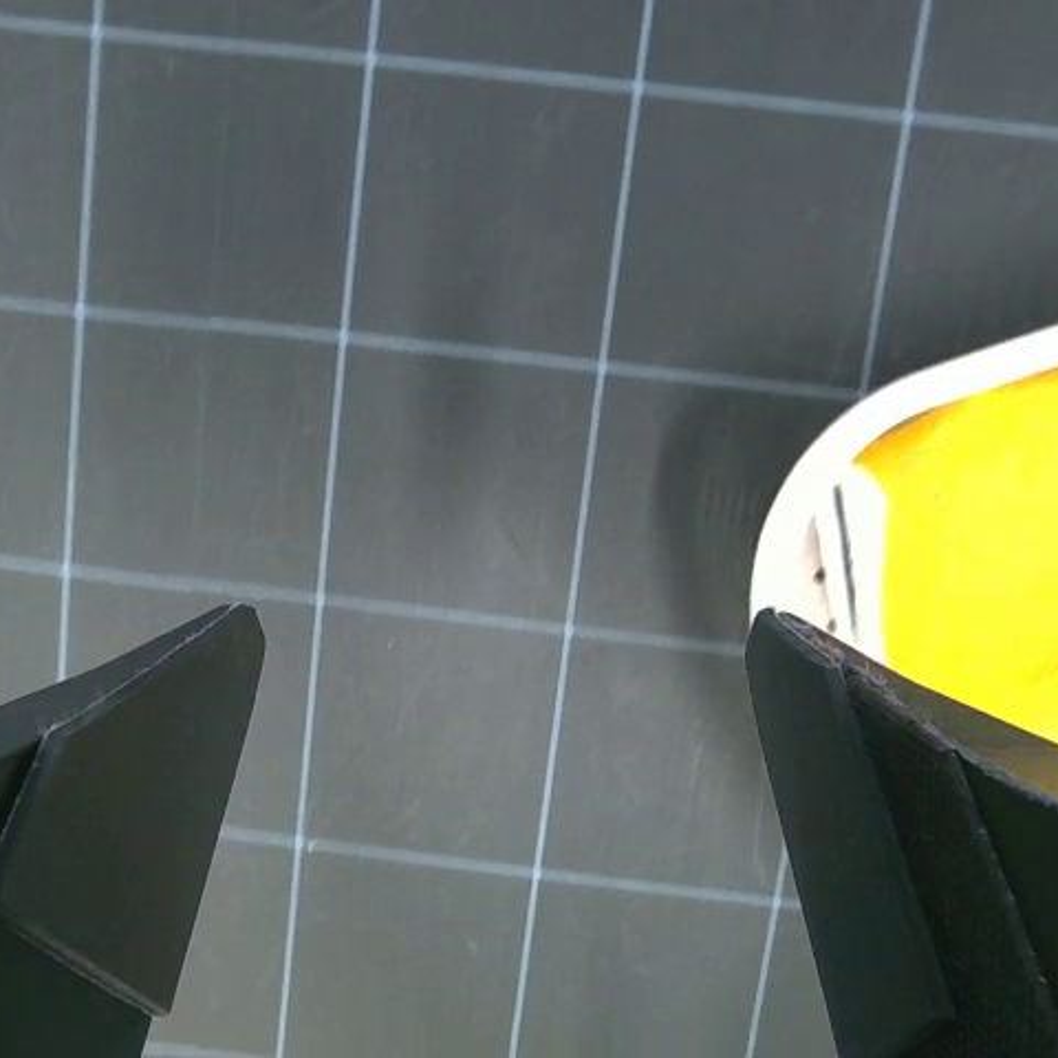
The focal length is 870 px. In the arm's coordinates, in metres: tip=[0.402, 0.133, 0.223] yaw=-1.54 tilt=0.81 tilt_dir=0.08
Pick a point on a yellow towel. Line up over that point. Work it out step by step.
Yellow towel: at (1052, 497)
Where the gripper would land: (531, 538)
Offset right in the image ≈ 0.176 m
Offset up in the image ≈ 0.022 m
Image right, in the arm's axes = (cos(yaw), sin(yaw)) = (cos(-1.54), sin(-1.54)) = (0.031, -1.000)
Image up, in the arm's axes = (-sin(yaw), cos(yaw)) = (1.000, 0.031)
Move = offset right · image right + offset up · image up = 0.176 · (0.031, -1.000) + 0.022 · (1.000, 0.031) = (0.027, -0.175) m
New position = tip + move = (0.402, 0.133) + (0.027, -0.175) = (0.429, -0.042) m
Length of the move = √(0.027² + (-0.175)²) = 0.177 m
Lined up already (within 0.02 m)? 0.177 ≥ 0.02, so no
